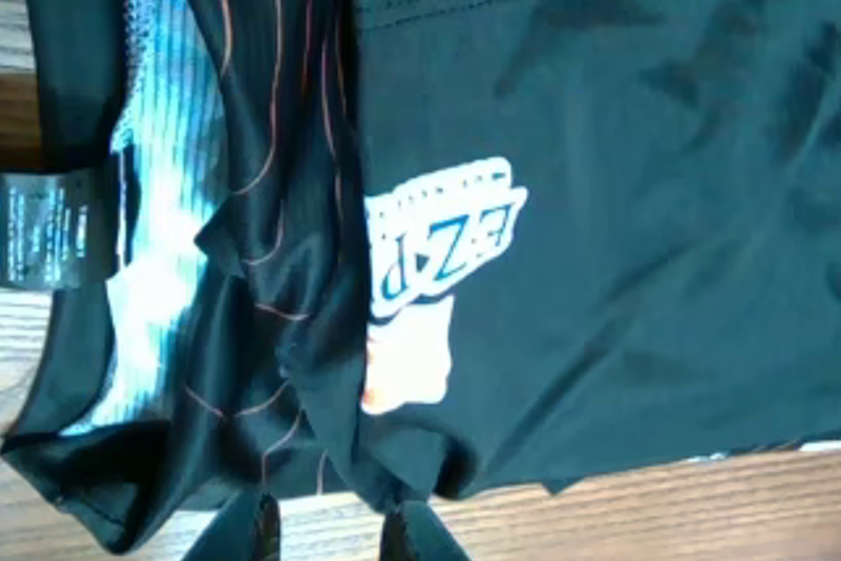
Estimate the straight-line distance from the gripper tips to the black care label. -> 9.2 centimetres
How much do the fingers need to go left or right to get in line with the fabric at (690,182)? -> 8.4 centimetres to the right
